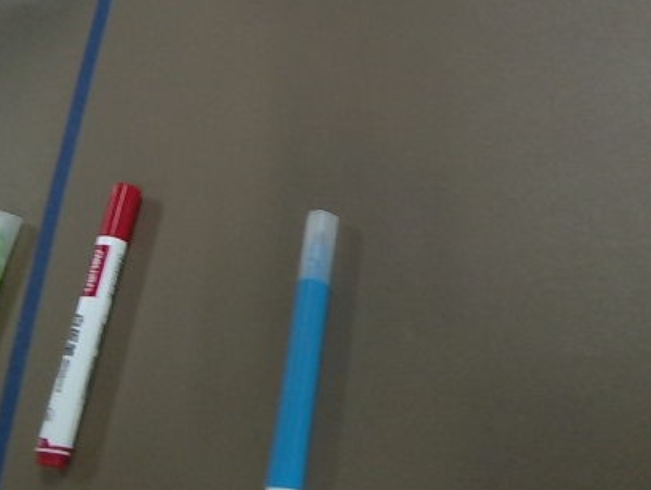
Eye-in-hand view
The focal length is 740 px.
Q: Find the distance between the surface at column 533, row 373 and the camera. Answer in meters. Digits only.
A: 0.309
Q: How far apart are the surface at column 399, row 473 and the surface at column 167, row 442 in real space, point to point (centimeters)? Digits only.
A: 11.0
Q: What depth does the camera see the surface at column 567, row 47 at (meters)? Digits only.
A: 0.366
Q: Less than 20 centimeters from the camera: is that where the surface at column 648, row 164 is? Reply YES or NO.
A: NO
